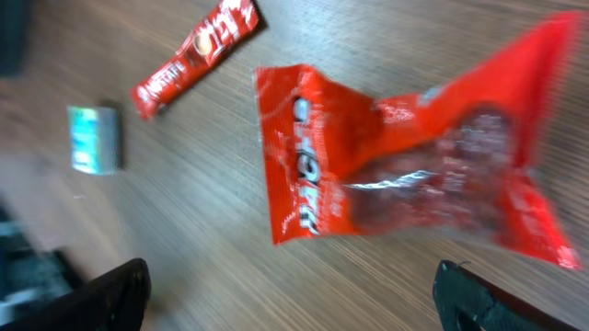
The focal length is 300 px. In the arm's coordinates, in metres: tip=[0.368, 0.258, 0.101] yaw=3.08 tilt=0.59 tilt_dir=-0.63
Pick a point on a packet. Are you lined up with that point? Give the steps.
Packet: pixel (411, 161)
Spot straight below the gripper: (367, 210)
Offset right in the picture ≈ 0.021 m
Offset up in the picture ≈ 0.028 m
Picture right, in the arm's axes = (cos(yaw), sin(yaw)) = (cos(3.08), sin(3.08)) = (-0.998, 0.062)
Picture up, in the arm's axes = (-sin(yaw), cos(yaw)) = (-0.062, -0.998)
Move = offset right · picture right + offset up · picture up = 0.021 · (-0.998, 0.062) + 0.028 · (-0.062, -0.998) = (-0.023, -0.027) m
New position = tip + move = (0.368, 0.258) + (-0.023, -0.027) = (0.345, 0.231) m
Length of the move = √((-0.023)² + (-0.027)²) = 0.035 m
Lined up (within 0.02 m)? 0.035 ≥ 0.02, so no
